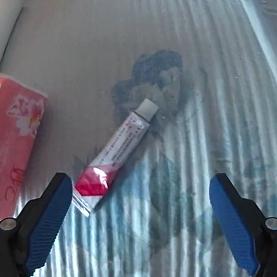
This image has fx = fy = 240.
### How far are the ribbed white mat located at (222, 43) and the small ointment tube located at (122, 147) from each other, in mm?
103mm

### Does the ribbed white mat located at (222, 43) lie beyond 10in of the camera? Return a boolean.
false

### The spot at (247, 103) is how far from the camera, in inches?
5.5in

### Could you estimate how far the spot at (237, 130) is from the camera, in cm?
13.6cm

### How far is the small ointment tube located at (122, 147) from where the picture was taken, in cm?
15.8cm

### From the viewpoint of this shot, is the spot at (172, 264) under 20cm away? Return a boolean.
true

